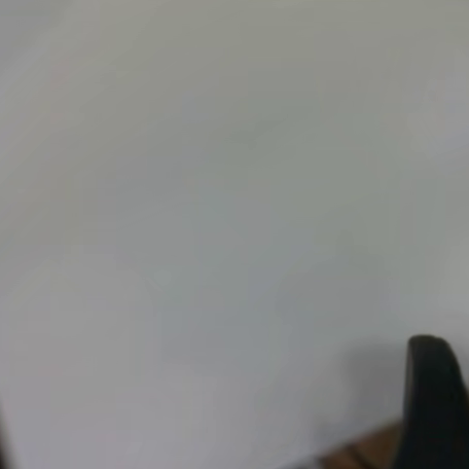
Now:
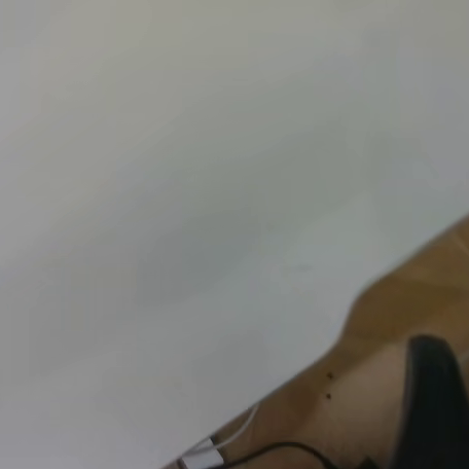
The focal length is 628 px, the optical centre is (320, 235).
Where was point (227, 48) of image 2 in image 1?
[407, 110]
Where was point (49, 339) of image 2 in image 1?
[242, 346]
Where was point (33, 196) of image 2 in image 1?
[236, 226]
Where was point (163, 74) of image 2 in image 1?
[348, 129]
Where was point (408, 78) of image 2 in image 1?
out of view
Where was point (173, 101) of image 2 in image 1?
[355, 155]
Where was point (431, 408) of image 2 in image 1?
on the gripper
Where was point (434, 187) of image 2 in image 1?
out of view
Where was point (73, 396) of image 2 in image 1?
[257, 393]
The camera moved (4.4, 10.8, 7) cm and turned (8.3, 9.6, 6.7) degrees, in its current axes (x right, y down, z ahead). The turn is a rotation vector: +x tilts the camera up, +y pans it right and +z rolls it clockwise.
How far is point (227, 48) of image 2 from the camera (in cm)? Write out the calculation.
Match in image 1: (407, 110)
Lens distortion: small
With the camera's turn undone = (407, 110) rotated by (-8.3, -9.6, -6.7) degrees = (291, 200)
Disparity in y = 200 - 48 = 152 px
Pixels from centre = 200 - 235 = -35 px
Depth = (focal length · move down - pixels from centre · move ahead) / disparity = (628 · 10.8 - (-35) · 7) / 152 = (6782.4 - (-245)) / 152 = 7027.4 / 152 = 46.2 cm
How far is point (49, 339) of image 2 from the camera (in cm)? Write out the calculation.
Match in image 1: (242, 346)
Lens distortion: small
With the camera's turn undone = (242, 346) rotated by (-8.3, -9.6, -6.7) degrees = (147, 464)
Disparity in y = 464 - 339 = 125 px
Pixels from centre = 464 - 235 = 229 px
Depth = (focal length · move down - pixels from centre · move ahead) / disparity = (628 · 10.8 - 229 · 7) / 125 = (6782.4 - 1603) / 125 = 5179.4 / 125 = 41.4 cm
